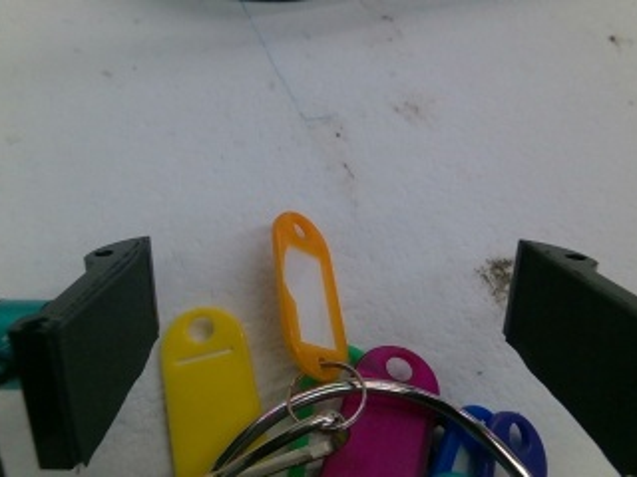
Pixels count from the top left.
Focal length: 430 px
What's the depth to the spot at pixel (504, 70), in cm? Estimated at 19.3 cm.
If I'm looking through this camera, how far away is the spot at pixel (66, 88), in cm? It's 14.4 cm away.
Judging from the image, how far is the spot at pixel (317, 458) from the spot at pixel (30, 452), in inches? Estimated: 2.5 in.
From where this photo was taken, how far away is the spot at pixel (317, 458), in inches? Close to 3.7 in.
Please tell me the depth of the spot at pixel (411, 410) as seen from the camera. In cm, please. It's 10.4 cm away.
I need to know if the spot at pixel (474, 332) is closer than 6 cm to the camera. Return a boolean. false
